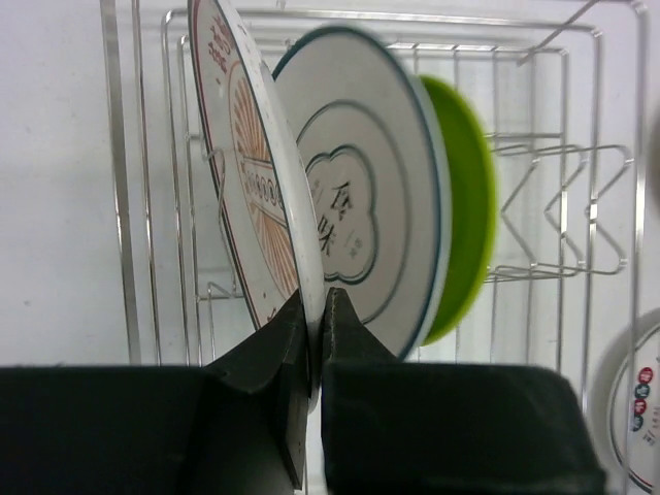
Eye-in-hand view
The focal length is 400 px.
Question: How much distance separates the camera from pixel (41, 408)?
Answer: about 0.032 meters

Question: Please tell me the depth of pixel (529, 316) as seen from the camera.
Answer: about 0.336 meters

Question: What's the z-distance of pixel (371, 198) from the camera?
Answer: about 0.152 meters

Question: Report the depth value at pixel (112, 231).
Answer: about 0.284 meters

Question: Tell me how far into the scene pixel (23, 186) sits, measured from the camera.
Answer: about 0.273 meters

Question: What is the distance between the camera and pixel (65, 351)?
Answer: about 0.289 meters

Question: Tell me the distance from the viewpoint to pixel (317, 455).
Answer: about 0.318 meters

